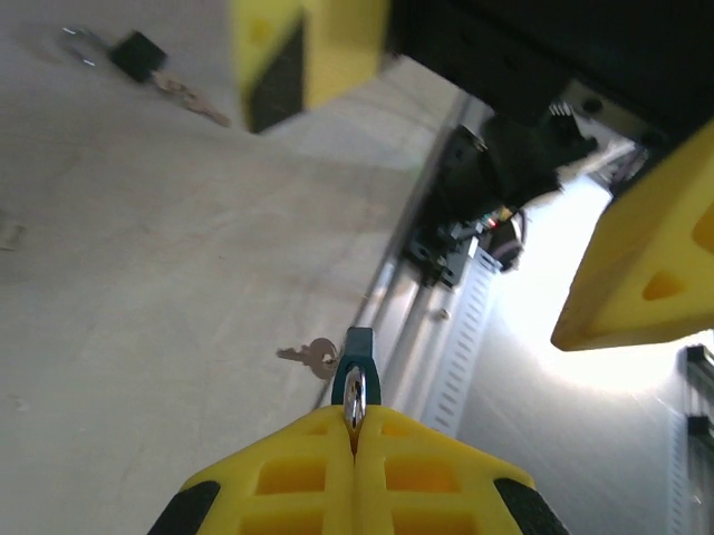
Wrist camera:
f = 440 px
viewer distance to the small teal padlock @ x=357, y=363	3.9 inches.
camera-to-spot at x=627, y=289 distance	2.8 inches.
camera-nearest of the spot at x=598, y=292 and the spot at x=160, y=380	The spot at x=598, y=292.
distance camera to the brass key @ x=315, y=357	13.5 inches.
